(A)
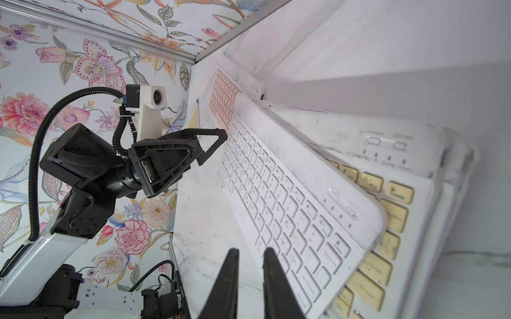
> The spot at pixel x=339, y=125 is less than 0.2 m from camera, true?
yes
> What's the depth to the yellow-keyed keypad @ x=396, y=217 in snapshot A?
0.118 m
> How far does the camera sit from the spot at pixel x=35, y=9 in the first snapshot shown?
0.522 m
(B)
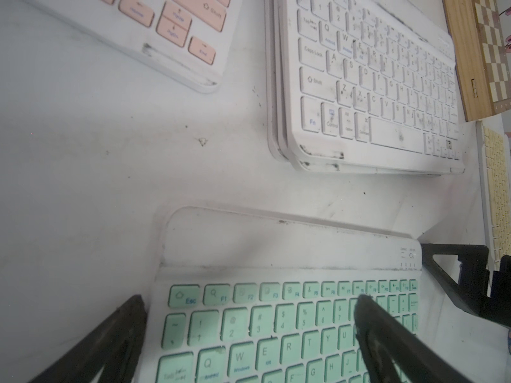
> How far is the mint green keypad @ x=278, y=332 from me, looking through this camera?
0.129 m
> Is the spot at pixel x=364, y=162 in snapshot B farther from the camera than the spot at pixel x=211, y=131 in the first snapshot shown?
no
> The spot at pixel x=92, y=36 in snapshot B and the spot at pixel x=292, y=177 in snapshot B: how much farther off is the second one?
0.056 m
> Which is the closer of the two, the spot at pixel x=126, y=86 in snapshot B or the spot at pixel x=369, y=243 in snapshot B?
the spot at pixel x=126, y=86 in snapshot B
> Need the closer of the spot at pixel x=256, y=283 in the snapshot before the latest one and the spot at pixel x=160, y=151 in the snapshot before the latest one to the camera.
the spot at pixel x=160, y=151 in the snapshot before the latest one
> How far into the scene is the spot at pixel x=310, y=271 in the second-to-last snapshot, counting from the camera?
0.165 m
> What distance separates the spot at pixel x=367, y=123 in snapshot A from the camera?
0.131 m
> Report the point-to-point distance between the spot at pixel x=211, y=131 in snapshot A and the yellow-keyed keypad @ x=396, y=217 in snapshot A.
0.261 m
